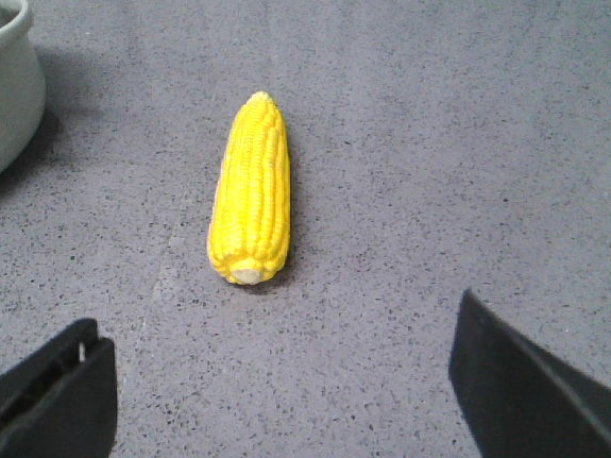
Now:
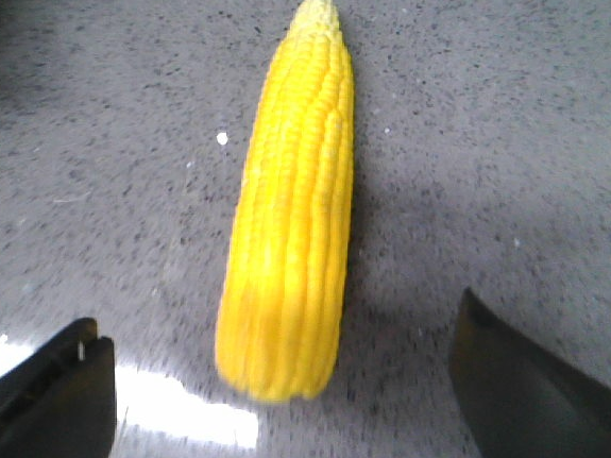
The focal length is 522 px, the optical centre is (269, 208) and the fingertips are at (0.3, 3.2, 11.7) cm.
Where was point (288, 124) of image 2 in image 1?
[246, 133]
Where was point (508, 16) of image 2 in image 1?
[376, 107]
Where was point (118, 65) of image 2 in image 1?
[139, 144]
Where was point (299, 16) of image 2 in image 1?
[249, 99]
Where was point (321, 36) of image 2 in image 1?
[262, 101]
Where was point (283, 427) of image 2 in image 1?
[258, 318]
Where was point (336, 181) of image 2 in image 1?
[277, 155]
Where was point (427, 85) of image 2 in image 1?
[333, 139]
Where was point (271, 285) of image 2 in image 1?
[241, 197]
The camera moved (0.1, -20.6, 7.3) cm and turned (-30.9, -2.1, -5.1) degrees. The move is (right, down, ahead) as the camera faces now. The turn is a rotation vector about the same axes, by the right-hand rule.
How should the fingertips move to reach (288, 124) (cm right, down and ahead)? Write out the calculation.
Same point in image 1: (246, 133)
Lens distortion: small
Corrected for the turn = (246, 133) rotated by (30.9, 2.1, 5.1) degrees = (286, -217)
Shift in y = -217 - 124 = -341 px
Pixels from centre = -217 - 208 = -425 px
Depth = (focal length * move down - pixels from centre * move ahead) / shift = (522 * (-20.6) - (-425) * 7.3) / (-341) = (-10753.2 - (-3102.5)) / (-341) = -7650.7 / (-341) = 22.4 cm
Right of the camera = (x - centre x) * depth / focal length = (288 - 269) * 22.4 / 522 = 0.8 cm
Down from the camera = (y - centre y) * depth / focal length = (124 - 208) * 22.4 / 522 = -3.6 cm
From the fingertips = (right, down, depth) - fingertips = (0.8, -3.6, 22.4) - (0.3, 3.2, 11.7) = (0.5, -6.8, 10.7) cm
Between the fingers? no
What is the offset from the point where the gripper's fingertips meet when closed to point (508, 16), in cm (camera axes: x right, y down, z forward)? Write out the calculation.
Same point in image 1: (376, 107)
Lens distortion: small
Corrected for the turn = (376, 107) rotated by (30.9, 2.1, 5.1) degrees = (460, -246)
Shift in y = -246 - 16 = -262 px
Pixels from centre = -246 - 208 = -454 px
Depth = (focal length * move down - pixels from centre * move ahead) / shift = (522 * (-20.6) - (-454) * 7.3) / (-262) = (-10753.2 - (-3314.2)) / (-262) = -7439 / (-262) = 28.4 cm
Right of the camera ~ 12.8 cm
Down from the camera ~ -10.3 cm
From the fingertips = (right, down, depth) - fingertips = (12.8, -10.3, 28.4) - (0.3, 3.2, 11.7) = (12.5, -13.5, 16.7) cm
Between the fingers? no
